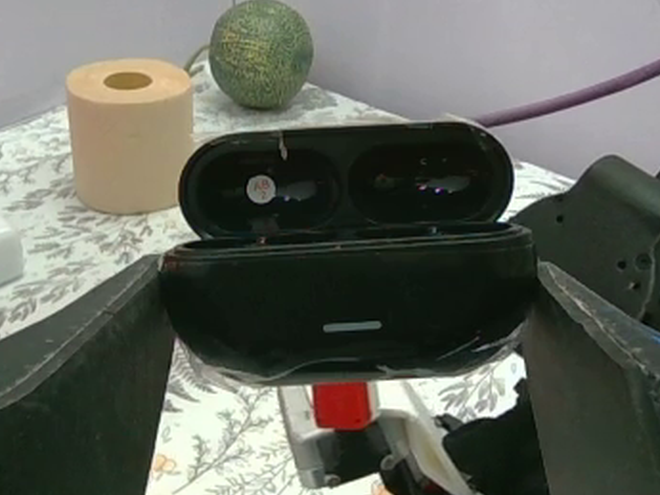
Depth-wise, of the spot at (x=498, y=195) and the spot at (x=27, y=320), the nearer is the spot at (x=498, y=195).
The range from the camera to the spot at (x=337, y=85) is 38.2 inches.
The distance between the lens and the spot at (x=176, y=316) is 5.2 inches.
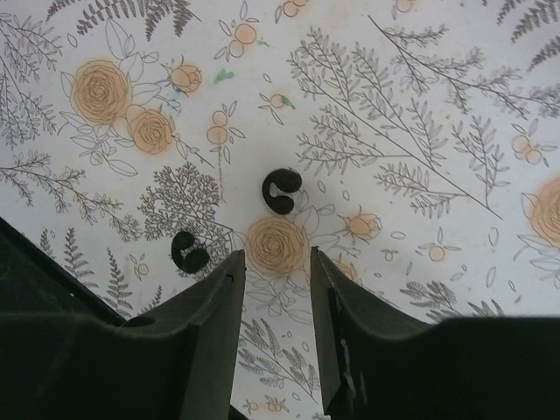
The range from the camera to the spot at (x=416, y=150) is 7.8 inches.
The distance between the lens and the spot at (x=26, y=236) is 9.3 inches.
